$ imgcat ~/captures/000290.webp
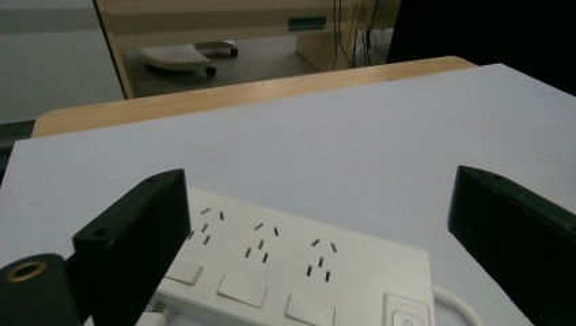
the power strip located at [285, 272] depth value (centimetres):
19.6
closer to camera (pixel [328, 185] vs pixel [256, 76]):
pixel [328, 185]
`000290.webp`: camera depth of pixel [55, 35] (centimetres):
106.8
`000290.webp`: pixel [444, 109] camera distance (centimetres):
43.3
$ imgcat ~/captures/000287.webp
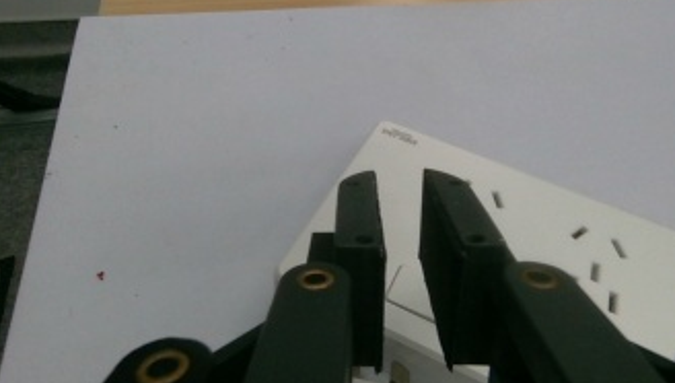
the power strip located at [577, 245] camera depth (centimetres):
15.2
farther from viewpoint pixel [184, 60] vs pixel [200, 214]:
pixel [184, 60]
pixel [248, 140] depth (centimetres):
20.9
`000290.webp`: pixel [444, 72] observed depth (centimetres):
53.9
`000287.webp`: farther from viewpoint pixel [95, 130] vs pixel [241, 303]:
pixel [95, 130]
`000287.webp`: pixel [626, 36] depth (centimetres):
30.5
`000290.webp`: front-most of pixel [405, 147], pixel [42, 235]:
pixel [42, 235]
